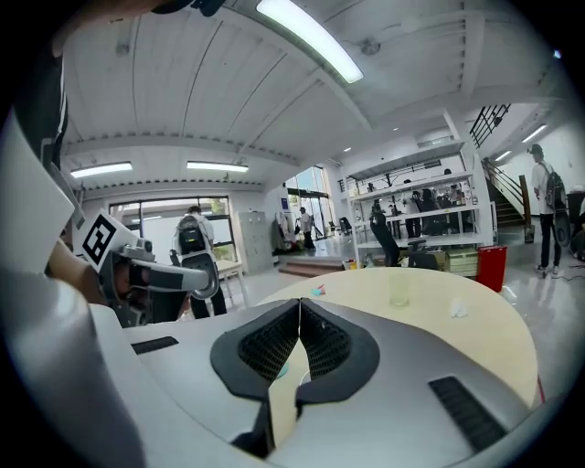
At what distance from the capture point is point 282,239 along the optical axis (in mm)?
4894

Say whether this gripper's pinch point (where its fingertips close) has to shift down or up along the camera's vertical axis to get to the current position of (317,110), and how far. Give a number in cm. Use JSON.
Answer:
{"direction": "up", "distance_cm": 200.0}

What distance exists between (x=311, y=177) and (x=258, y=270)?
4440 millimetres

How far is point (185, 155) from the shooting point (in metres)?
2.068

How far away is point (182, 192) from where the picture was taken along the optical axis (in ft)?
10.454

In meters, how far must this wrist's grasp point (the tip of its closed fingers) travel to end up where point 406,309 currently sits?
0.499

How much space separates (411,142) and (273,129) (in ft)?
22.622

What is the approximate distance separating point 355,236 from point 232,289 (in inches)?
114.71

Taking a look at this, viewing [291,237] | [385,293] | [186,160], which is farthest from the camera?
[291,237]

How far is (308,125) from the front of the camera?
83.04 inches

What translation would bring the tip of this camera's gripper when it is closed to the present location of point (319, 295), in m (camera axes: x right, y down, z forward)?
(0.106, 0.244, 0.516)

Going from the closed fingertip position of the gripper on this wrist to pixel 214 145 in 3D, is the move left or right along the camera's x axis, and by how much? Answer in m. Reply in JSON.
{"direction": "left", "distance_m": 1.465}

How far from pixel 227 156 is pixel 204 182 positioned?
1.392 metres

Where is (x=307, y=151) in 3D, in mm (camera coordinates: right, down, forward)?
(213, -1962, 3008)

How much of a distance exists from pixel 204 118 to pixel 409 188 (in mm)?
3194

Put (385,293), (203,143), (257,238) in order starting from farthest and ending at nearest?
(257,238) > (203,143) > (385,293)

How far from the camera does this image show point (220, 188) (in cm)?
371.4

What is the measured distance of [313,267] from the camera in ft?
10.920

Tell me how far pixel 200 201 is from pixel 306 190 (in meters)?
3.993

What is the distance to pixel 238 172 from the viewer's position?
340.5 cm

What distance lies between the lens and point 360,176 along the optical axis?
7.522ft

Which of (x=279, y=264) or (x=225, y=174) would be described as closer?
(x=225, y=174)

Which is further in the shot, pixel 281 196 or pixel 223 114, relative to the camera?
pixel 281 196

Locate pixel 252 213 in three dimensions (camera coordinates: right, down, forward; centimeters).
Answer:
(-137.2, -59.9, 399.0)

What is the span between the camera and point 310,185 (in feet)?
19.188

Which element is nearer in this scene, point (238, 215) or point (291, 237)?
point (238, 215)

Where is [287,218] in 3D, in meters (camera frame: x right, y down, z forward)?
(-0.415, -0.541, 5.099)
